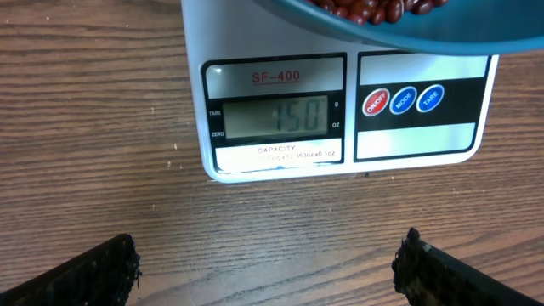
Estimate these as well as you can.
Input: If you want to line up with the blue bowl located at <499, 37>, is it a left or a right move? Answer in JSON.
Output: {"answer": "right"}
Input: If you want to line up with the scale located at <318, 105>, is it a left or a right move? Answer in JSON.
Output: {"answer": "right"}
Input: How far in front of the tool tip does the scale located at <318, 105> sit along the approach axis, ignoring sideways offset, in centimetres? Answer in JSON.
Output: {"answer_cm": 6.3}
